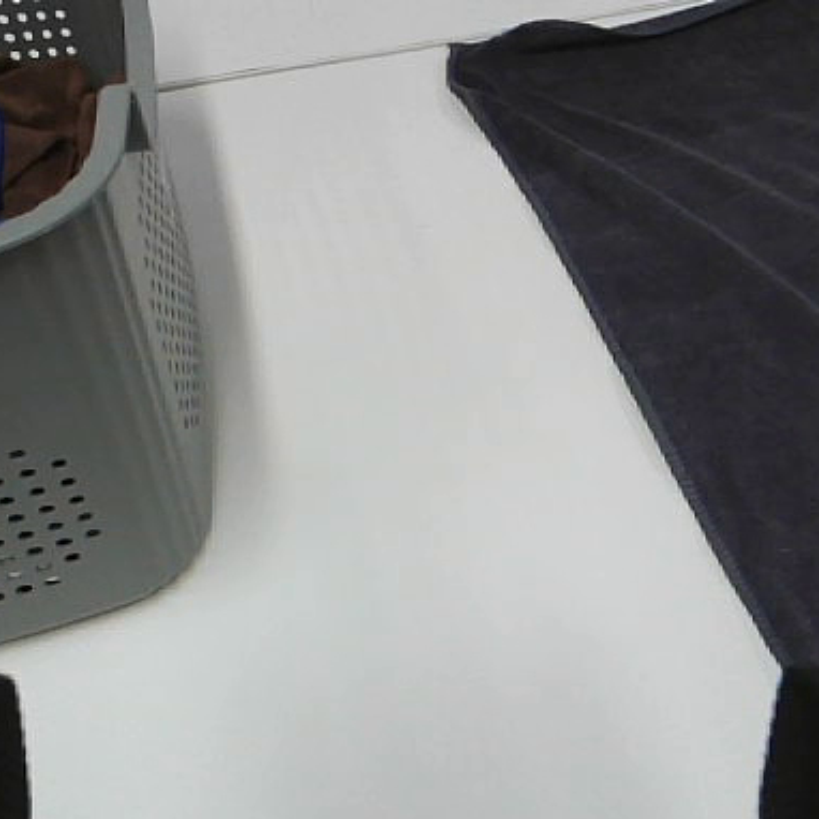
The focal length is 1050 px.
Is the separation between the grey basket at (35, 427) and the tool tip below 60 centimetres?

yes

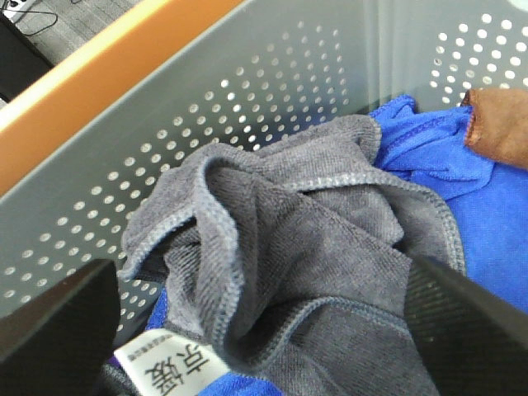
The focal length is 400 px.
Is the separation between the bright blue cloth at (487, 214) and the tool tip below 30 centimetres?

yes

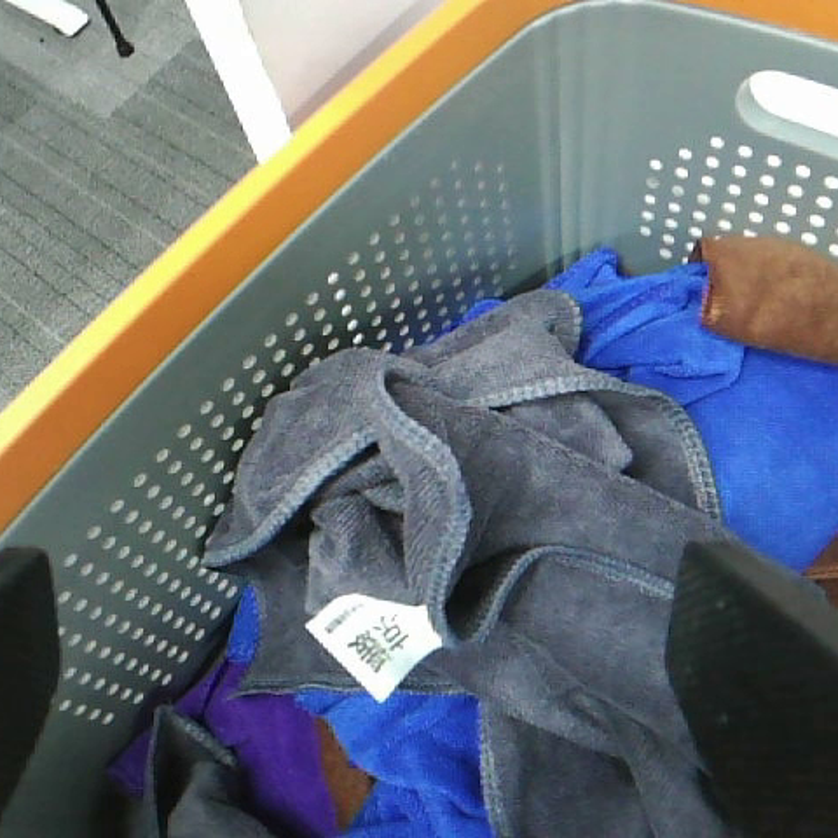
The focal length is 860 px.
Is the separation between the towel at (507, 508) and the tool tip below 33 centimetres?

yes

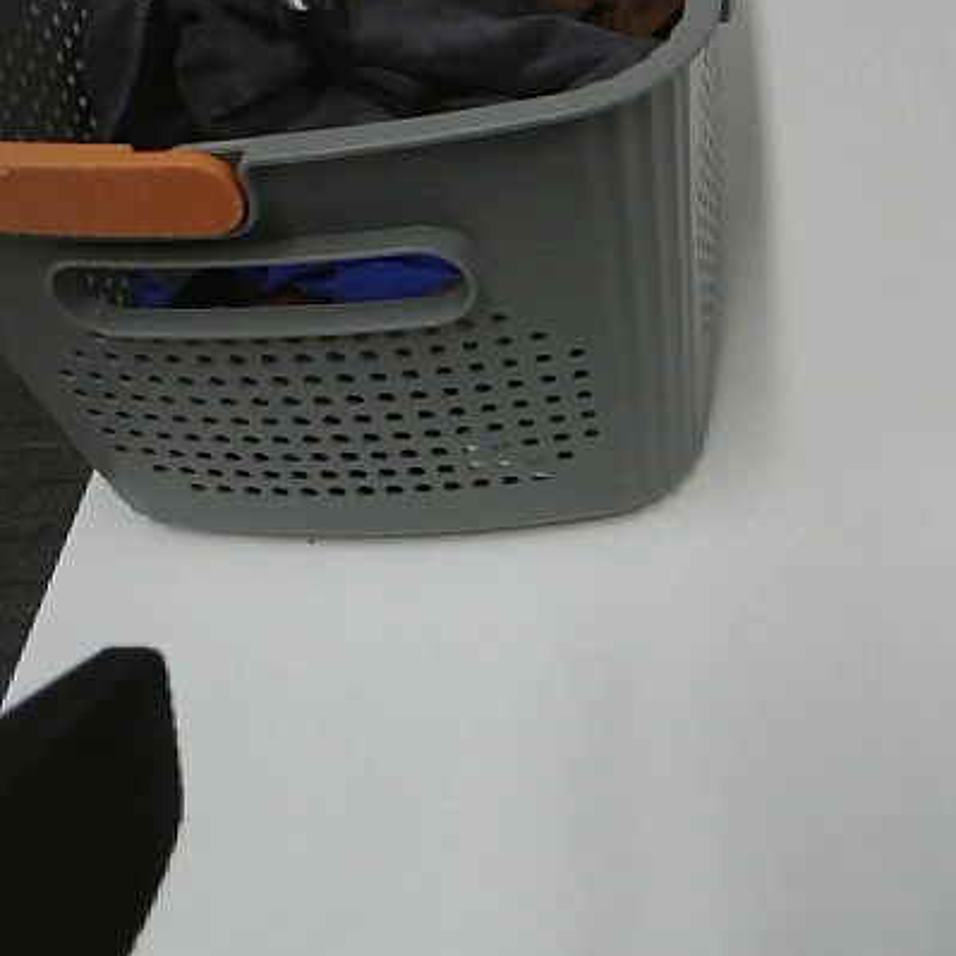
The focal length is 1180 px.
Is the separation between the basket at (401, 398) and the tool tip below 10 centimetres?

no

